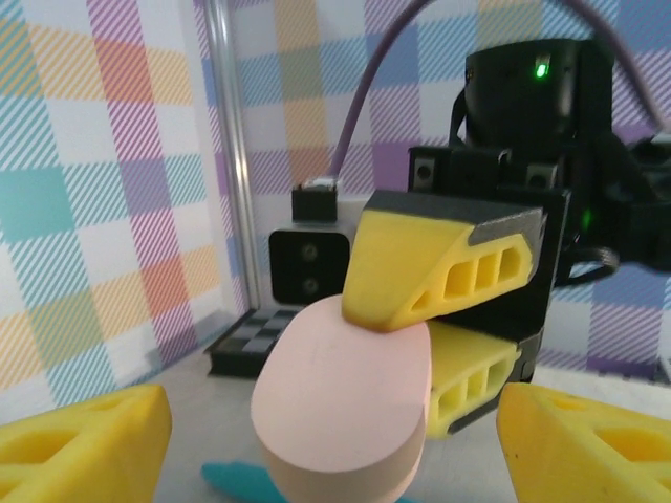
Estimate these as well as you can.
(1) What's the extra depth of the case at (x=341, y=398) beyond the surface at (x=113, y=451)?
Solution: 2 cm
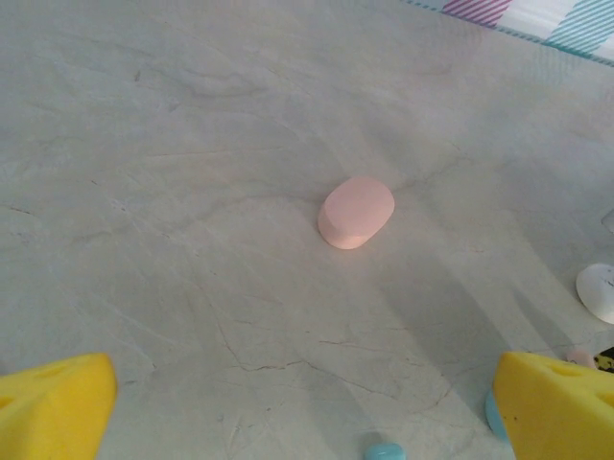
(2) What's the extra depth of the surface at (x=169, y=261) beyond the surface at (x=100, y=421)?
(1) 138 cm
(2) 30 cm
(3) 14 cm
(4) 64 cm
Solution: 3
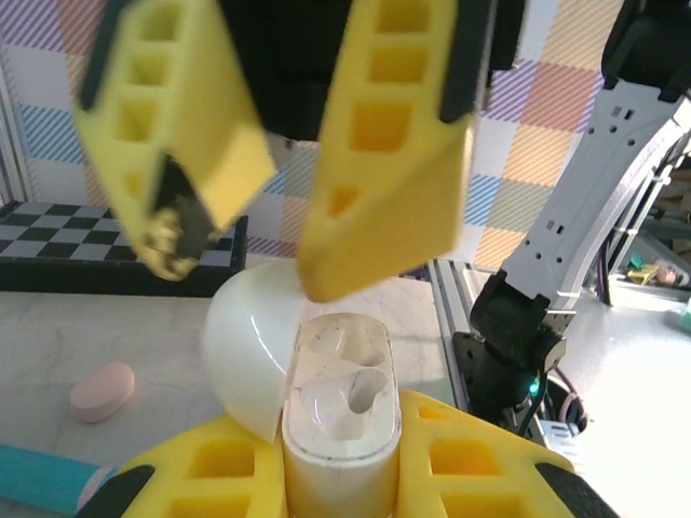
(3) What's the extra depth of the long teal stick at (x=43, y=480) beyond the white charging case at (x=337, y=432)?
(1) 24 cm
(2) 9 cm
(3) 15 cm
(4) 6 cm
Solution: 1
